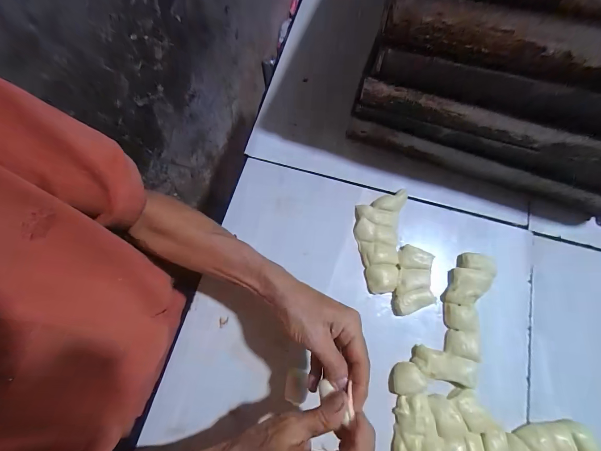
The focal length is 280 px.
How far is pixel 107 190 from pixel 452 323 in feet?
1.553

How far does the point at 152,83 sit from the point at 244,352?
690 mm

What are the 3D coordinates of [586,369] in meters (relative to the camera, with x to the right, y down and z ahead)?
(0.473, 0.238, 0.460)

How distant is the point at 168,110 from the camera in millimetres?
796

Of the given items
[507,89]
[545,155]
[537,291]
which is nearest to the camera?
[507,89]

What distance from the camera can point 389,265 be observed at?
421 millimetres

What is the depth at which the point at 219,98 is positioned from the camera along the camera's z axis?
3.487 ft

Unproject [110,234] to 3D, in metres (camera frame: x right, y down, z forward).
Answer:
(-0.197, 0.009, 0.288)

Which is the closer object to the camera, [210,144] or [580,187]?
[580,187]

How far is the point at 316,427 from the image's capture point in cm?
25.1

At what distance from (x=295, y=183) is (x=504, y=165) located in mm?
331

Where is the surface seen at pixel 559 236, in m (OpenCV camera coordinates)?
(0.426, 0.019, 0.458)

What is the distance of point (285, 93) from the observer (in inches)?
22.39

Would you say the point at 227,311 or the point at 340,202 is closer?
the point at 227,311

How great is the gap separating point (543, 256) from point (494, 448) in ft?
1.000

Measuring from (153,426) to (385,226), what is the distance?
43.1 cm

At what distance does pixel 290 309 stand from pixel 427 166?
37.9 cm

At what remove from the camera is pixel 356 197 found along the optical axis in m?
0.476

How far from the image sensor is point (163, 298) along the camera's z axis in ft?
1.256

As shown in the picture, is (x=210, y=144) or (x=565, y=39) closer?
(x=565, y=39)

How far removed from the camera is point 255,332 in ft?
1.545

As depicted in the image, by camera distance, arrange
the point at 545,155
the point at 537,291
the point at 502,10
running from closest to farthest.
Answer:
the point at 502,10 → the point at 545,155 → the point at 537,291

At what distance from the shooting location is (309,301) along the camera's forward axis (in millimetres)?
290
